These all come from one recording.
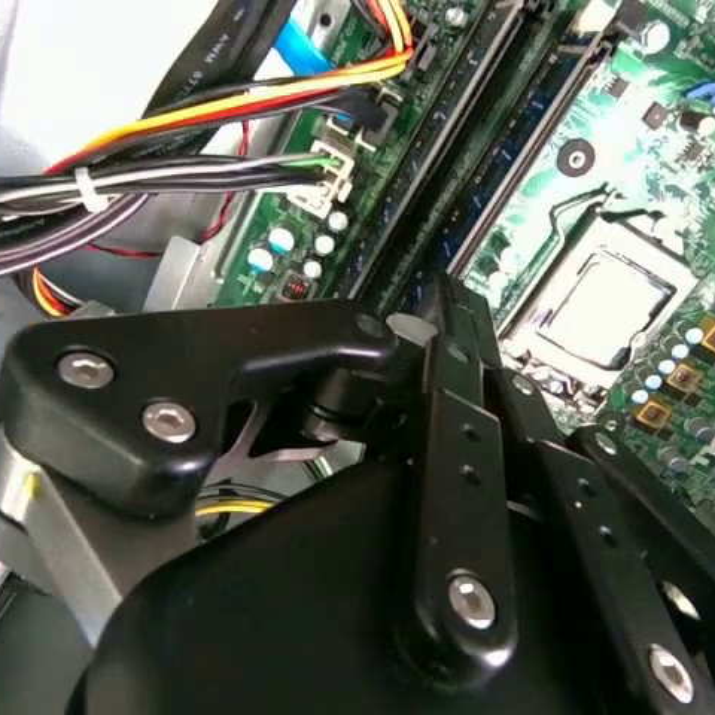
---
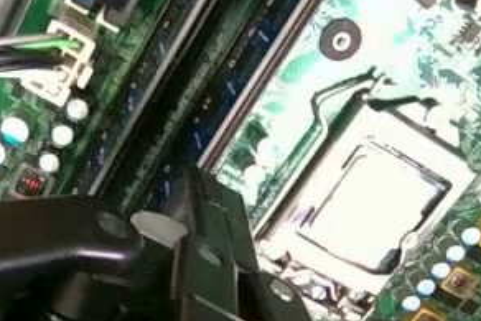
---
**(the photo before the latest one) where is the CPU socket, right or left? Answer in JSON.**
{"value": "right"}

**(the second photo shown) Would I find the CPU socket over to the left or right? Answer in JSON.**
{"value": "right"}

